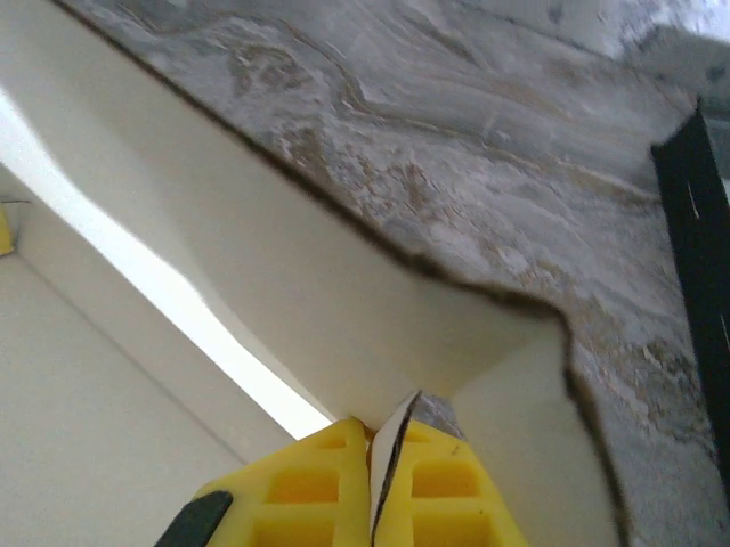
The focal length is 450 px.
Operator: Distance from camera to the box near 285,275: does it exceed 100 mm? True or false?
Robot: true
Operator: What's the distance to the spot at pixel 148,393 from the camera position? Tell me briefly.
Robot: 197 mm or so.
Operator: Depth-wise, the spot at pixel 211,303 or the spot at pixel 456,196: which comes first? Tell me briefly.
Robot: The spot at pixel 211,303 is closest.
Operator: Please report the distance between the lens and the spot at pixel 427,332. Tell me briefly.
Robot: It's 216 mm away.
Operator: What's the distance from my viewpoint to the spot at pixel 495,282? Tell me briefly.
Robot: 235 mm from the camera.
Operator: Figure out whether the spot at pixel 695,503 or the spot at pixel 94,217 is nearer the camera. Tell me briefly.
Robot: It looks like the spot at pixel 695,503 is nearer.
